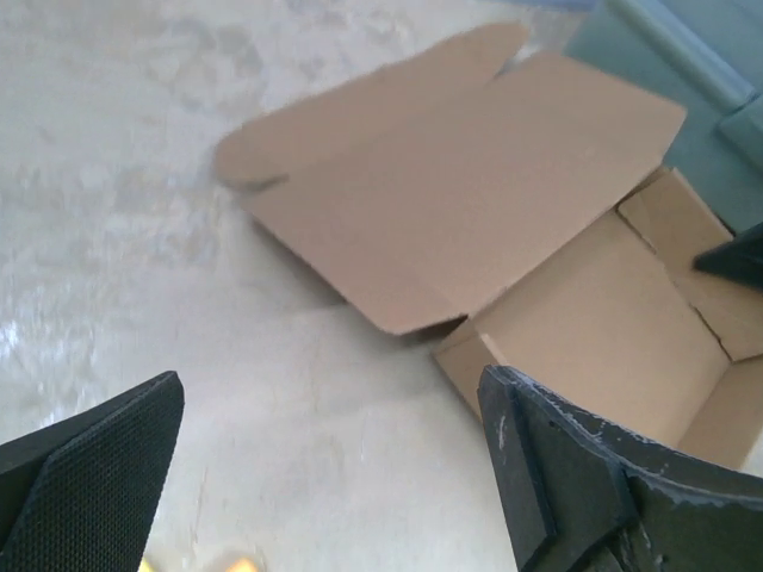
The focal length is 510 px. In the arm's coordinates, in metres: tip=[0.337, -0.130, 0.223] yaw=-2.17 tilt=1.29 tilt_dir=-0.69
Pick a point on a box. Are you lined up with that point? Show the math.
Box: pixel (472, 196)
Going straight down, the gripper lands at: (256, 457)
Gap right in the image ≈ 0.141 m
Gap up in the image ≈ 0.191 m
Image right, in the arm's axes = (cos(yaw), sin(yaw)) = (cos(-2.17), sin(-2.17)) = (-0.564, -0.826)
Image up, in the arm's axes = (-sin(yaw), cos(yaw)) = (0.826, -0.564)
Move = gap right × image right + gap up × image up = 0.141 × (-0.564, -0.826) + 0.191 × (0.826, -0.564) = (0.078, -0.224) m
New position = tip + move = (0.337, -0.130) + (0.078, -0.224) = (0.415, -0.354) m
Distance to move = √(0.078² + (-0.224)²) = 0.237 m
Lined up (within 0.02 m)? 0.237 ≥ 0.02, so no
